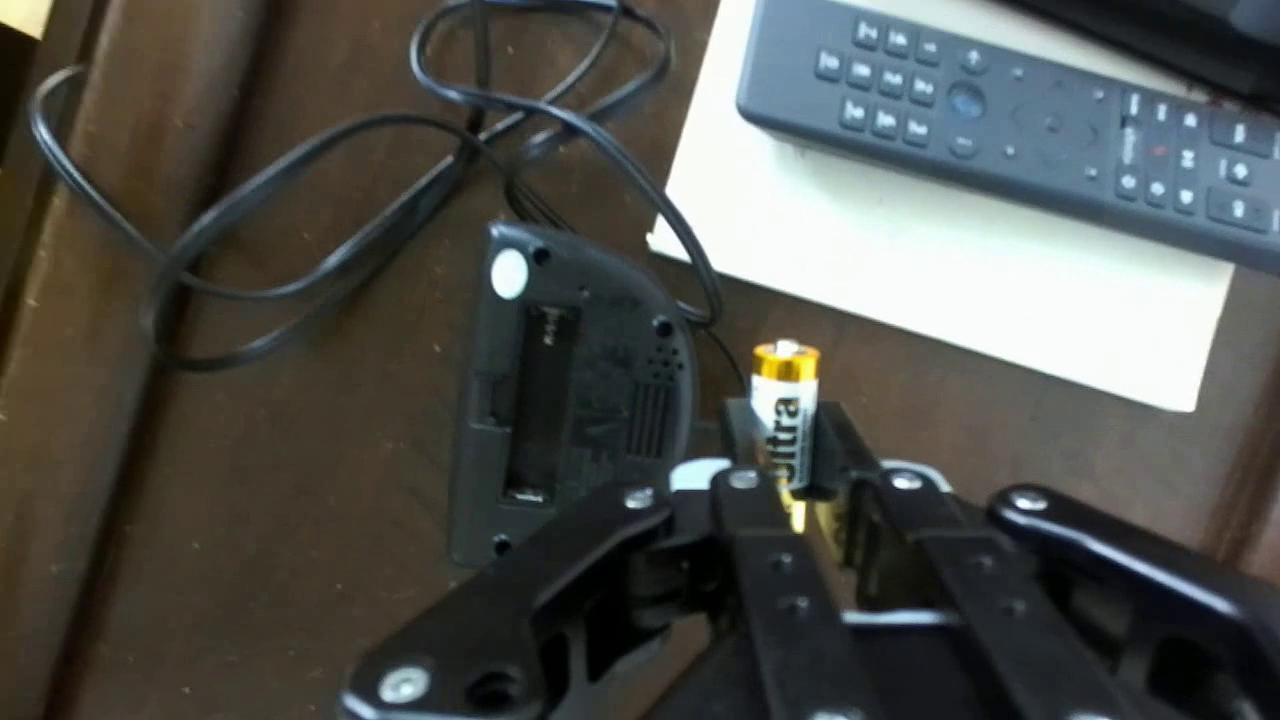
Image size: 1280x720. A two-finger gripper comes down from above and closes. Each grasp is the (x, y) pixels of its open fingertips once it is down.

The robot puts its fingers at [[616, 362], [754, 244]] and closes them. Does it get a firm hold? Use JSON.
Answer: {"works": false, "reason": "slips"}

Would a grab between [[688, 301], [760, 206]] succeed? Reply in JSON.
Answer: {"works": false, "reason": "slips"}

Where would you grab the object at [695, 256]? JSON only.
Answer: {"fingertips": [[569, 189], [628, 111]]}

